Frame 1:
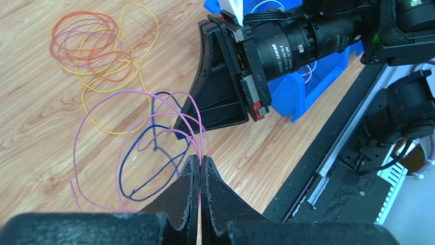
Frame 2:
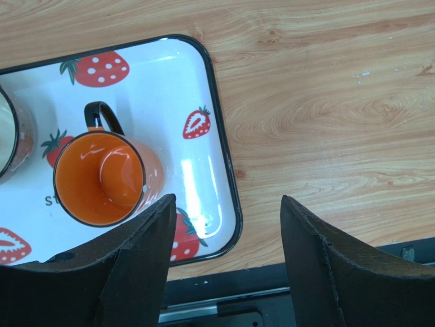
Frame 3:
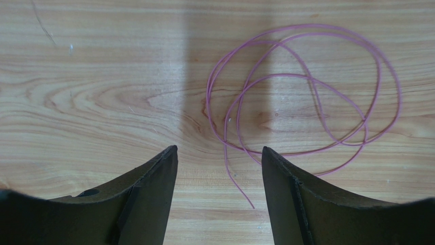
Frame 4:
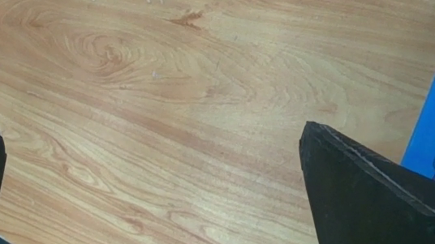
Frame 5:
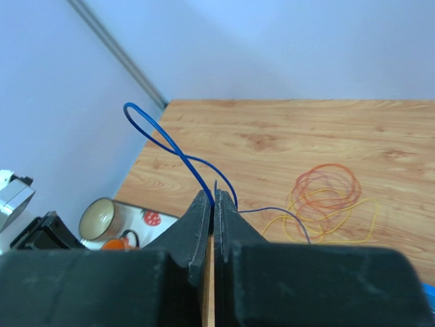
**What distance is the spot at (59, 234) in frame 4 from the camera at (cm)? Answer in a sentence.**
I'd estimate 38.7 centimetres.

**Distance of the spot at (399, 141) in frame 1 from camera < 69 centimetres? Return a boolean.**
True

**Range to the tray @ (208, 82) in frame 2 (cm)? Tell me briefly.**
Estimated at 35.2 centimetres.

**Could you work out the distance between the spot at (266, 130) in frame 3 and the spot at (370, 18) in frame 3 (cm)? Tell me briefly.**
Approximately 9.2 centimetres.

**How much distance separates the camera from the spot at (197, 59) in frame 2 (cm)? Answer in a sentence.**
It's about 35.1 centimetres away.

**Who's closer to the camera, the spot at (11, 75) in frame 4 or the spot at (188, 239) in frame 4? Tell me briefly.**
The spot at (188, 239) in frame 4.

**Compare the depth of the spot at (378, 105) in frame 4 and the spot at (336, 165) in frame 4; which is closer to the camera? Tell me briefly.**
The spot at (336, 165) in frame 4, it seems.

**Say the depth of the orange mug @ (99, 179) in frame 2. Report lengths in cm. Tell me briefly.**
35.3 centimetres.

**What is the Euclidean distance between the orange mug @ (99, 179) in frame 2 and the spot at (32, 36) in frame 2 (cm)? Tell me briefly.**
Around 19.8 centimetres.

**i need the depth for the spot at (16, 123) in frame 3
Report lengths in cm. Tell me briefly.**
Approximately 16.9 centimetres.

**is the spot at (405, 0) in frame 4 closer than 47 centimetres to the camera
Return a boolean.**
True

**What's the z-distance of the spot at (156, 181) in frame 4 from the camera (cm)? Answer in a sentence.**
The spot at (156, 181) in frame 4 sits about 35.8 centimetres away.

